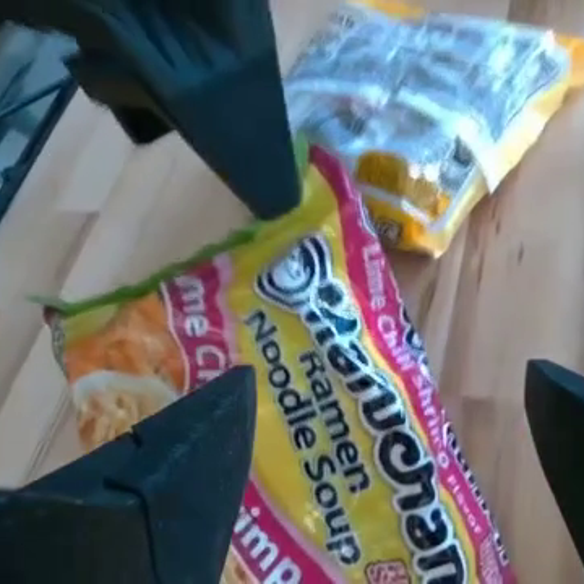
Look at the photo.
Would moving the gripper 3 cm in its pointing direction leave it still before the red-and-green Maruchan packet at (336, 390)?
No

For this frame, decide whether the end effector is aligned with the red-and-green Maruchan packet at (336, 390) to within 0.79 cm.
No

